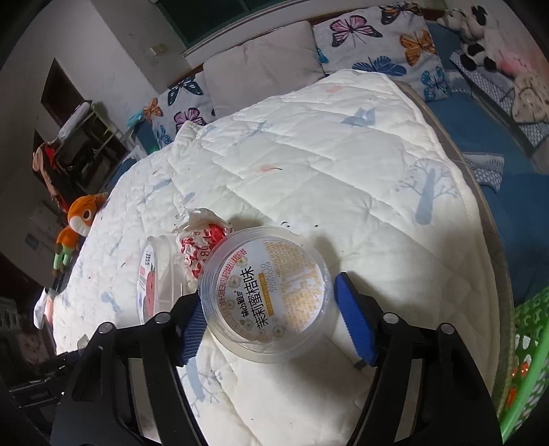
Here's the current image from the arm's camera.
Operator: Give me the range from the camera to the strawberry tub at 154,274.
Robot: about 12.1 centimetres
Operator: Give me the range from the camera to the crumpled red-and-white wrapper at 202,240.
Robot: about 13.3 centimetres
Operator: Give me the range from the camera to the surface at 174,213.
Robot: about 24.9 centimetres
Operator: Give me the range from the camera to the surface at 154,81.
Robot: about 111.5 centimetres
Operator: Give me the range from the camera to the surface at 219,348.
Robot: about 12.5 centimetres
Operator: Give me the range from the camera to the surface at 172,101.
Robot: about 92.8 centimetres
